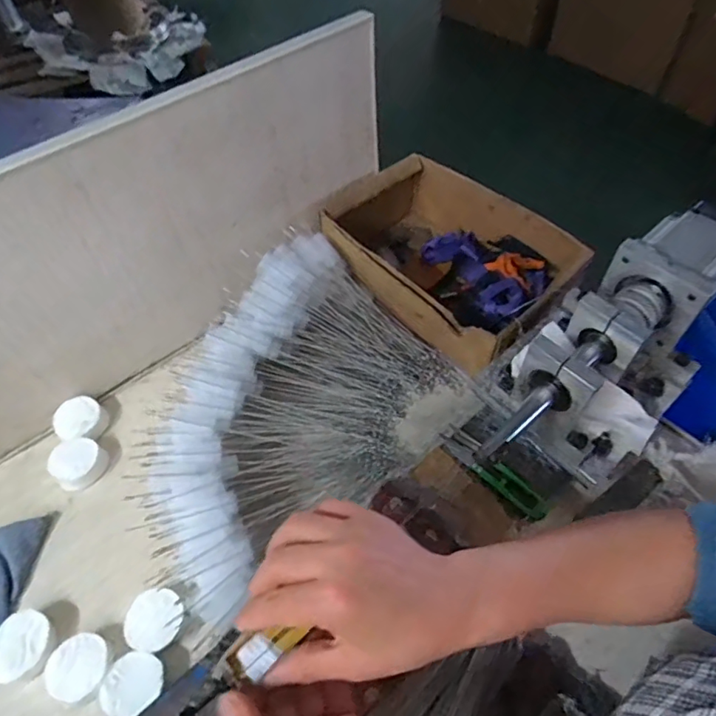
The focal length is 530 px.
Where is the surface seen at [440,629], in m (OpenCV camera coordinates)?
(0.046, 0.149, 0.289)

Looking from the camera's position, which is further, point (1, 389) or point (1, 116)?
point (1, 116)

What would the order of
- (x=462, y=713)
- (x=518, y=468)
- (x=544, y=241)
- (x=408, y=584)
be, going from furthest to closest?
(x=544, y=241)
(x=518, y=468)
(x=462, y=713)
(x=408, y=584)

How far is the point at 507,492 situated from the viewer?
0.480 meters

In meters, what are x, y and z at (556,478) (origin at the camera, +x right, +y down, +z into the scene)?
(0.192, 0.116, 0.505)

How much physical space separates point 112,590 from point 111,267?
303 mm

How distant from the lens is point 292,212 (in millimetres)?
625

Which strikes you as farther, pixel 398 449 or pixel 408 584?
pixel 398 449

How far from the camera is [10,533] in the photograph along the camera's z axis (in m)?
0.493

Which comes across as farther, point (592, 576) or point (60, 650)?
point (60, 650)

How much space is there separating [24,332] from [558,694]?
1.832 feet

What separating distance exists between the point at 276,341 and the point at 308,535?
28.0 centimetres

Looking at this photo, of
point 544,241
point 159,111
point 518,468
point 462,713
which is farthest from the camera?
point 544,241

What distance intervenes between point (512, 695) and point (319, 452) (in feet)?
0.856

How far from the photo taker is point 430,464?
0.495 meters

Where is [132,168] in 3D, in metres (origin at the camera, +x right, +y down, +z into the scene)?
(-0.200, -0.169, 0.470)

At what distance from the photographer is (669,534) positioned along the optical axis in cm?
33.7

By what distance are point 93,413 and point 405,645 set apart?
1.406 ft

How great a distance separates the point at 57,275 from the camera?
48.7 centimetres

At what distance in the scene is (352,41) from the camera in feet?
1.836

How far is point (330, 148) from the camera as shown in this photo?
623 millimetres

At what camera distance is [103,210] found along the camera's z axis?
47.8 centimetres

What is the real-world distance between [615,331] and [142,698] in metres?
0.479
